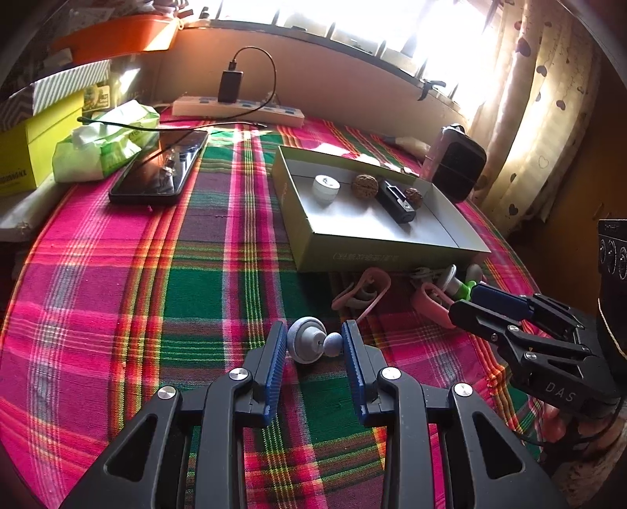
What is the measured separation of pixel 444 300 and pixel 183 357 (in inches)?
7.67

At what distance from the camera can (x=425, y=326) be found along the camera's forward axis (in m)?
0.18

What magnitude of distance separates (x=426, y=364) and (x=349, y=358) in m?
0.10

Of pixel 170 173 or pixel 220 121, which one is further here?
pixel 220 121

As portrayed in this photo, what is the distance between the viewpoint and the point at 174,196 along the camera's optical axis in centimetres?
17.4

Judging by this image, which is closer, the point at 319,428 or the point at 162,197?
the point at 319,428

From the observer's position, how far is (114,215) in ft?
0.49

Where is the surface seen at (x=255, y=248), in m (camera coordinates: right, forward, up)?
(-0.043, 0.175, 0.013)

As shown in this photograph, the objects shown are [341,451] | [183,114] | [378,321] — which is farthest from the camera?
[183,114]

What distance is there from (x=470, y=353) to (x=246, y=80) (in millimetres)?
650

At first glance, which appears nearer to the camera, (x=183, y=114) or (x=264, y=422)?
(x=264, y=422)

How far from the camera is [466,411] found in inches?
2.05

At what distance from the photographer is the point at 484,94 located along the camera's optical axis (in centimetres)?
42.6

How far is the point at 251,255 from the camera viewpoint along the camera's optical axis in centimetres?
17.0

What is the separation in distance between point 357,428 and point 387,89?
70.4 centimetres

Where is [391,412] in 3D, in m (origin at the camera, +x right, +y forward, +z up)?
(0.025, 0.063, -0.046)

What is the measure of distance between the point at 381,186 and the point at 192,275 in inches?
9.19

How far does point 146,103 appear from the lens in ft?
1.14

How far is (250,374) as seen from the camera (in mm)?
76

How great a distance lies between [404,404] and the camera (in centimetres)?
6.1

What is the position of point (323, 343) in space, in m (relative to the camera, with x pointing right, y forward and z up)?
(0.005, 0.117, -0.039)

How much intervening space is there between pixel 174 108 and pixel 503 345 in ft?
1.77

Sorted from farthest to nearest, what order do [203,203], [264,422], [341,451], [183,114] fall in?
[183,114] > [203,203] > [341,451] > [264,422]
